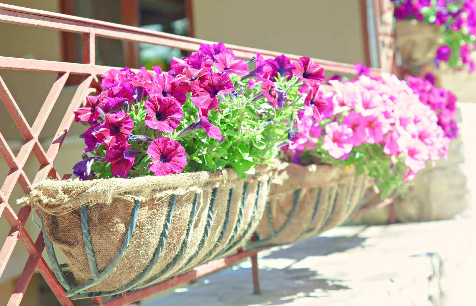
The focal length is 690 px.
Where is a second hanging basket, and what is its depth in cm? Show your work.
Pixel: (309, 202)
Endpoints: (247, 245), (366, 175)
Span in the image = sqrt((366 - 247)^2 + (245 - 175)^2) = 138 px
True span: about 33.2 cm
Distance = focal length * true span / span in the image = 690 * 33.2 / 138 = 166.0 cm
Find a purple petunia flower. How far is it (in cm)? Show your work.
Pixel: (212, 91)
Endpoints: (197, 104), (229, 76)
Span in the image = sqrt((229 - 197)^2 + (104 - 76)^2) = 43 px
True span: about 7.2 cm
Distance = focal length * true span / span in the image = 690 * 7.2 / 43 = 115.5 cm
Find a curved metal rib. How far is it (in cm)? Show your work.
Pixel: (150, 263)
Endpoints: (73, 299), (176, 194)
Span in the image = sqrt((176 - 73)^2 + (299 - 194)^2) = 147 px
True span: about 25.0 cm
Distance = focal length * true span / span in the image = 690 * 25.0 / 147 = 117.3 cm
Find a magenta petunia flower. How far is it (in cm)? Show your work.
Pixel: (191, 62)
Endpoints: (170, 65), (212, 60)
Span in the image = sqrt((212 - 170)^2 + (65 - 60)^2) = 42 px
True span: about 7.7 cm
Distance = focal length * true span / span in the image = 690 * 7.7 / 42 = 126.5 cm
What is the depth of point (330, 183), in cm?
164.9
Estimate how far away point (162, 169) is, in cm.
110.6
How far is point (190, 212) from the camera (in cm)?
119.8
